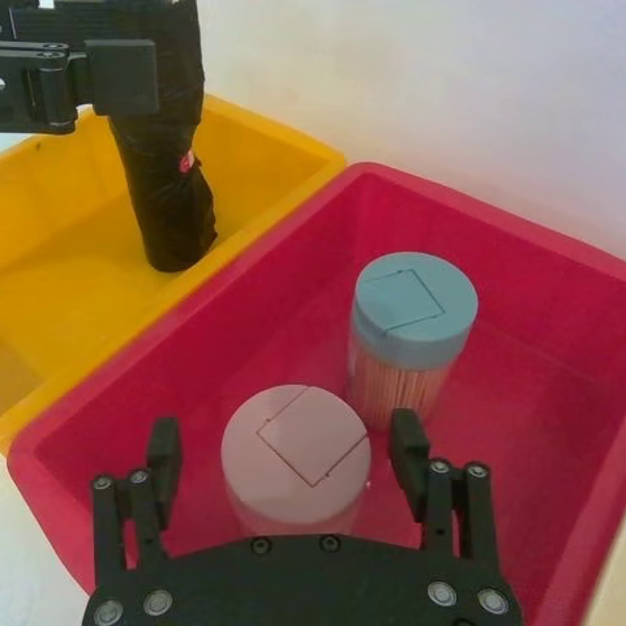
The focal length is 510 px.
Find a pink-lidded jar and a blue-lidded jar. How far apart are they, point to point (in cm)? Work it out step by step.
Pink-lidded jar: pixel (296, 449), depth: about 16.8 cm
Blue-lidded jar: pixel (410, 326), depth: about 21.0 cm
Difference in the image plane: about 6.3 cm
Depth difference = 21.0 - 16.8 = 4.2 cm
Distance = sqrt(difference in the image plane^2 + depth difference^2) = sqrt(6.3^2 + 4.2^2) = 7.6 cm
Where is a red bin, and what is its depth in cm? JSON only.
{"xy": [575, 432], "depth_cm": 26.8}
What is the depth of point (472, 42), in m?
0.282
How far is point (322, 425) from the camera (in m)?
0.173
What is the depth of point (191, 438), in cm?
27.2
